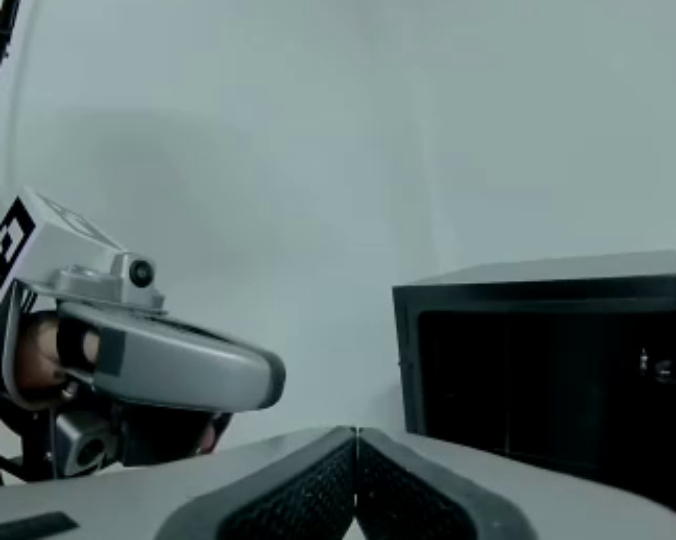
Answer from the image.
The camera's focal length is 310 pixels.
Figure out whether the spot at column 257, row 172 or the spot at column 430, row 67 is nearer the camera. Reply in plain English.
The spot at column 257, row 172 is closer to the camera.
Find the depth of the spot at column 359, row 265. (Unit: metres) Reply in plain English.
Approximately 0.831 m.
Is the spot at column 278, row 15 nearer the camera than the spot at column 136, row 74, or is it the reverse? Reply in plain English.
Closer: the spot at column 136, row 74
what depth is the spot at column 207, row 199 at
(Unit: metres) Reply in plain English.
0.609 m, roughly.
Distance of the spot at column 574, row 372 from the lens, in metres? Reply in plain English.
Around 0.468 m.
